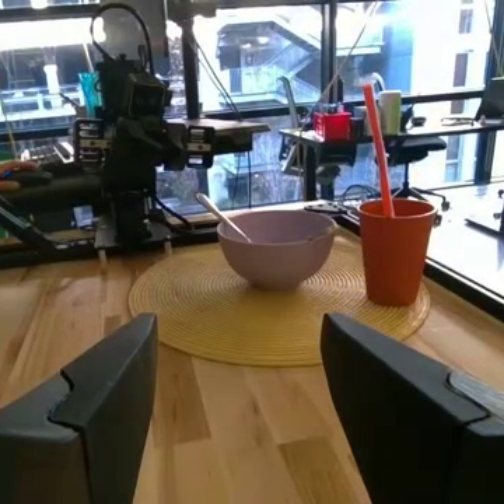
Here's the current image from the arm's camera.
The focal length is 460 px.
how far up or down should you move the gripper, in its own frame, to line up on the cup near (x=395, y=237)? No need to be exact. Down 9 centimetres
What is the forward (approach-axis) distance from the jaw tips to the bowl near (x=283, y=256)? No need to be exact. Around 39 centimetres
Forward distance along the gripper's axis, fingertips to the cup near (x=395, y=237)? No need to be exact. Around 35 centimetres
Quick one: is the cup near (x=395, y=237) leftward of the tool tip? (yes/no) No
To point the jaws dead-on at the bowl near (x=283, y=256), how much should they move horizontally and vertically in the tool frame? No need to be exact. Right 8 centimetres, down 13 centimetres
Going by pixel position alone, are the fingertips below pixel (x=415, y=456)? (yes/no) No
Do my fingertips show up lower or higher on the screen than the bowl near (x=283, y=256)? Lower
